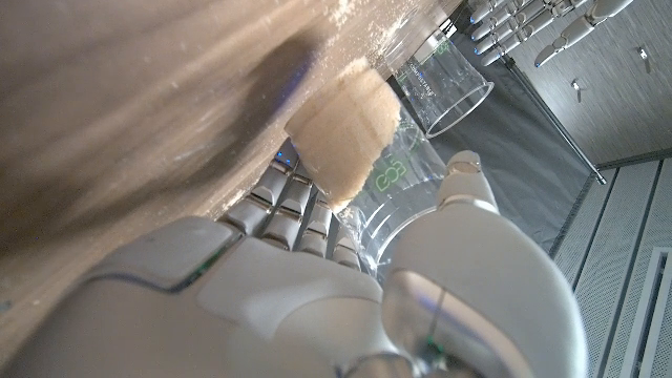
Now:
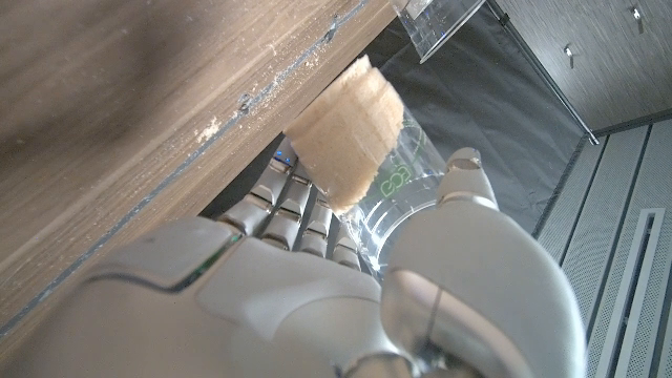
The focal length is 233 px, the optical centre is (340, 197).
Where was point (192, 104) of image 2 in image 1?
[225, 191]
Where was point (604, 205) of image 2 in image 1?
[614, 240]
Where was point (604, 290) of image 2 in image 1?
[615, 330]
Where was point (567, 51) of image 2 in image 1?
[574, 86]
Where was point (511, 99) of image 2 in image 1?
[517, 139]
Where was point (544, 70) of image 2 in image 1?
[549, 111]
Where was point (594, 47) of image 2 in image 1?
[601, 83]
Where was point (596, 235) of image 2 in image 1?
[607, 271]
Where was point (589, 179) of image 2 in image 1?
[599, 211]
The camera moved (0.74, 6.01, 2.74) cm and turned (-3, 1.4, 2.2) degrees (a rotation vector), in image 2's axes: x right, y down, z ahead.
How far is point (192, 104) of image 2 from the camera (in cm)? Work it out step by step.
Same point in image 1: (225, 191)
Lens distortion: small, but non-square pixels can throw off triangulation
Depth by eye ≈ 19.8 cm
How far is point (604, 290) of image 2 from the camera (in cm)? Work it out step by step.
Same point in image 1: (615, 330)
Lens distortion: small, but non-square pixels can throw off triangulation
Depth by eye ≈ 126.9 cm
